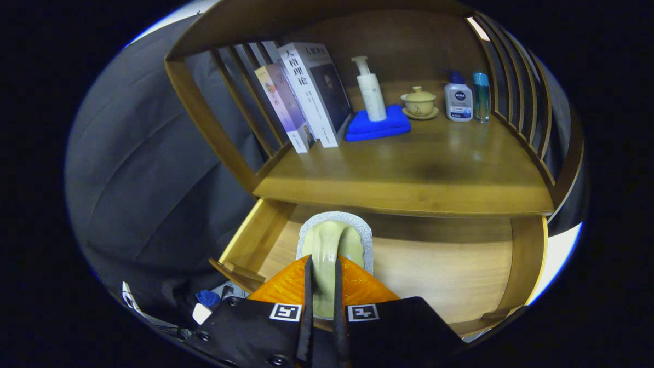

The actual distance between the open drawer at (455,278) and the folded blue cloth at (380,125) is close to 0.350 m.
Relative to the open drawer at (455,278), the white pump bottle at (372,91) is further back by 0.126 m.
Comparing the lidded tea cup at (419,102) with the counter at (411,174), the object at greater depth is the lidded tea cup.
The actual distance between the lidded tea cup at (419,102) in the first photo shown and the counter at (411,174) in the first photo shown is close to 0.198 m.
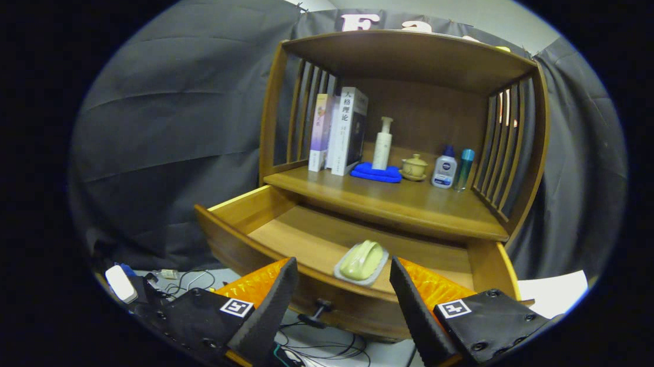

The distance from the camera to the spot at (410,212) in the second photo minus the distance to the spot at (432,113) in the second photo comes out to -0.204 m.
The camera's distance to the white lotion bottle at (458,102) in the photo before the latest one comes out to 0.260 m.
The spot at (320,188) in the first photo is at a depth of 0.280 m.
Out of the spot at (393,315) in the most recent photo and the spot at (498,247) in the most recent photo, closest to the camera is the spot at (393,315) in the most recent photo.
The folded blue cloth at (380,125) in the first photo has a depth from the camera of 0.331 m.
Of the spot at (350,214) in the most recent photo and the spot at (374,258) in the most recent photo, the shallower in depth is the spot at (374,258) in the most recent photo.
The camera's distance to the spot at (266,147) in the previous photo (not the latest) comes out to 0.371 m.
